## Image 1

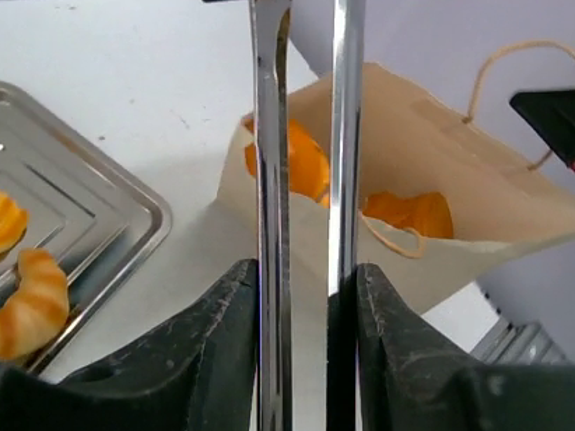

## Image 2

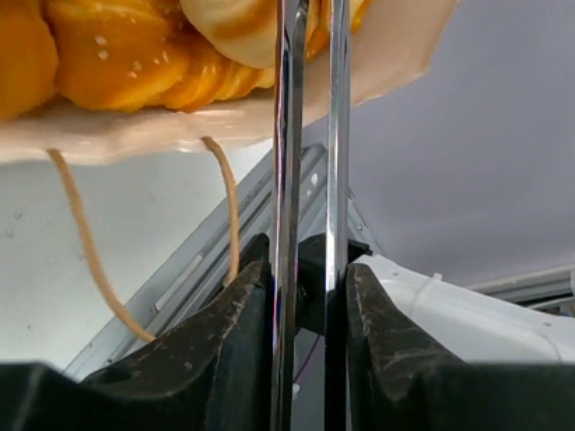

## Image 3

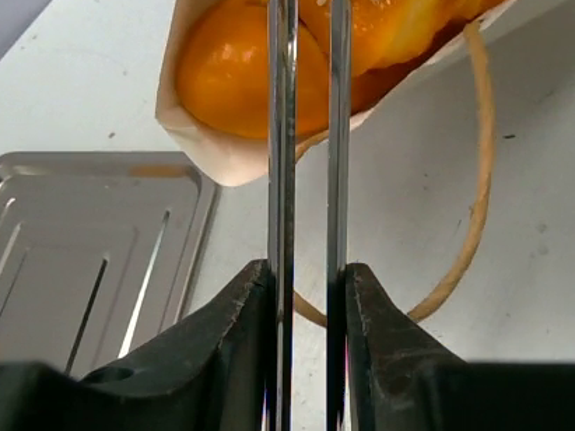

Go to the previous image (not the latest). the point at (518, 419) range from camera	1.2 inches
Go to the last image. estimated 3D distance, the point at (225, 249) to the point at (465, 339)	7.3 inches
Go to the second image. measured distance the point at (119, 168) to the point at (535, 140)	18.0 inches
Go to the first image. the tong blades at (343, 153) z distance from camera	5.7 inches
